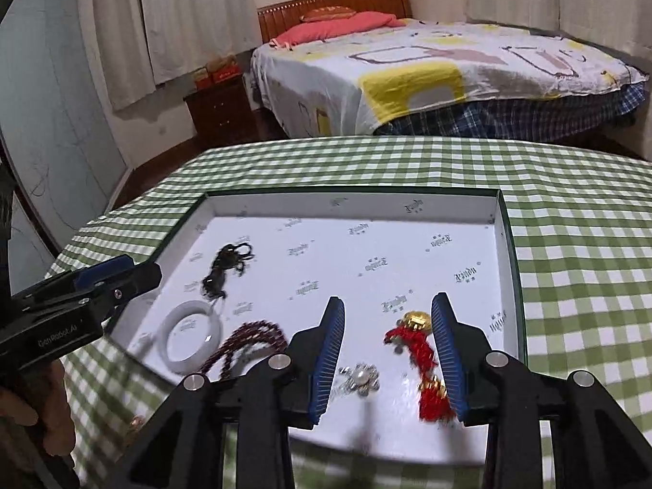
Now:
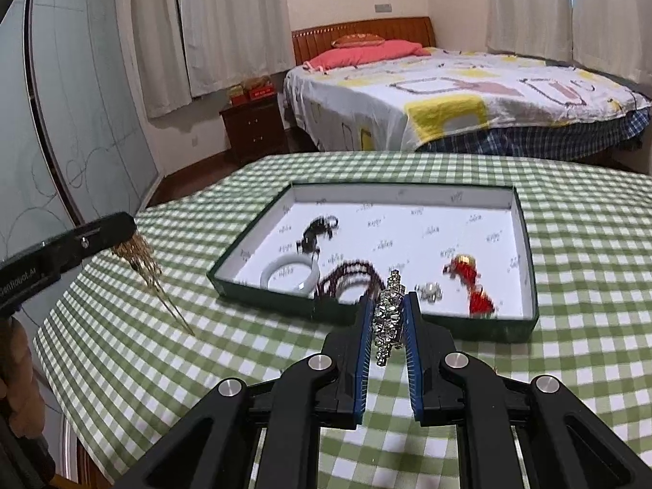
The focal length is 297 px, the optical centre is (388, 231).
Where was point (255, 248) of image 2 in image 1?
[162, 285]
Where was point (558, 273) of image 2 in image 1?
[562, 335]
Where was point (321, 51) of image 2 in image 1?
[289, 27]
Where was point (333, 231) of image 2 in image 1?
[246, 263]
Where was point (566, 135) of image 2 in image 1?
[556, 109]
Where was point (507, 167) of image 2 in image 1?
[489, 152]
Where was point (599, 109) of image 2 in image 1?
[593, 82]
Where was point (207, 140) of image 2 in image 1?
[174, 127]
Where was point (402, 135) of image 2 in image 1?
[356, 114]
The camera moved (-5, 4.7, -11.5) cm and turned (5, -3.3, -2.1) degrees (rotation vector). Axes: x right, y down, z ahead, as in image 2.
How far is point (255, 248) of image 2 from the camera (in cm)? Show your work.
In image 1: (162, 285)
Lens distortion: too large to triangulate
Depth by eye: about 36.0 cm
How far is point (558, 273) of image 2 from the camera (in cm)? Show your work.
In image 1: (562, 335)
Lens distortion: too large to triangulate
Depth by eye: about 27.1 cm
